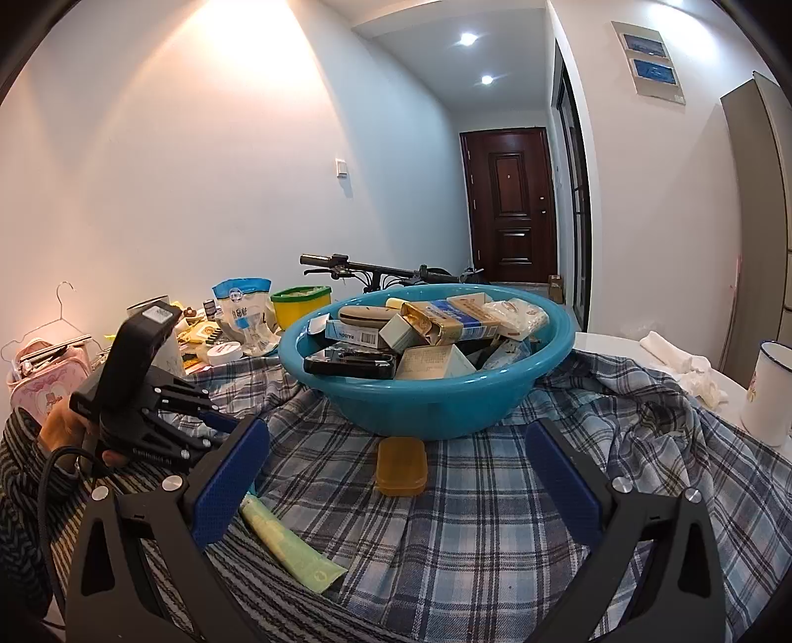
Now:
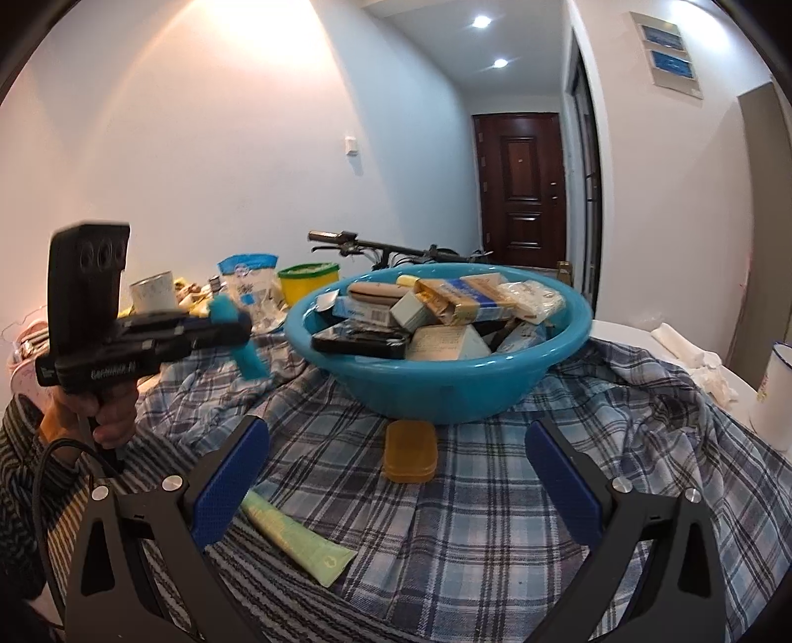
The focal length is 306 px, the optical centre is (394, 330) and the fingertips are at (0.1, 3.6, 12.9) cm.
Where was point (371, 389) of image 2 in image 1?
[362, 408]
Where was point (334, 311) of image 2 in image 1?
[326, 334]
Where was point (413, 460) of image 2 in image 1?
[404, 475]
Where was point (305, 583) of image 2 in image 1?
[303, 589]
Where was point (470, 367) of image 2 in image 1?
[457, 384]
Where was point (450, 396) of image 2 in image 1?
[438, 413]
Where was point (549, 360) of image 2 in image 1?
[534, 374]
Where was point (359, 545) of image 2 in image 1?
[353, 555]
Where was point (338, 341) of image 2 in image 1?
[330, 363]
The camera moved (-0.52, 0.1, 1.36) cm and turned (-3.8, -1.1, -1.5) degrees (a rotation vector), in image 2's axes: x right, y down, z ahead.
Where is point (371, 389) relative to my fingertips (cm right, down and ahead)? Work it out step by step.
In image 1: (362, 408)
Lens distortion: small
Corrected for the turn = (362, 408) rotated by (3.8, 1.1, 1.5) degrees = (367, 386)
Shift in x = 367 − 371 = -4 px, too small to triangulate
Depth ≈ 24.3 cm
Right of the camera = (x − centre x) × depth / focal length = (371 − 394) × 24.3 / 306 = -1.8 cm
Down from the camera = (y − centre y) × depth / focal length = (389 − 330) × 24.3 / 306 = 4.7 cm
Offset = (right, down, depth) − fingertips = (-1.8, 4.7, 24.3) − (0.1, 3.6, 12.9) = (-1.9, 1.1, 11.4) cm
Would the fingertips close on that exact spot? no
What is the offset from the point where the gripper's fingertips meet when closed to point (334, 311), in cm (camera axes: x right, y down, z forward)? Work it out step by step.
In image 1: (326, 334)
Lens distortion: small
Corrected for the turn = (326, 334) rotated by (3.8, 1.1, 1.5) degrees = (332, 312)
Shift in x = 332 − 334 = -2 px, too small to triangulate
Depth ≈ 36.0 cm
Right of the camera ≈ -7.2 cm
Down from the camera ≈ -2.3 cm
Offset = (right, down, depth) − fingertips = (-7.2, -2.3, 36.0) − (0.1, 3.6, 12.9) = (-7.3, -5.9, 23.1) cm
Would the fingertips close on that exact spot? no
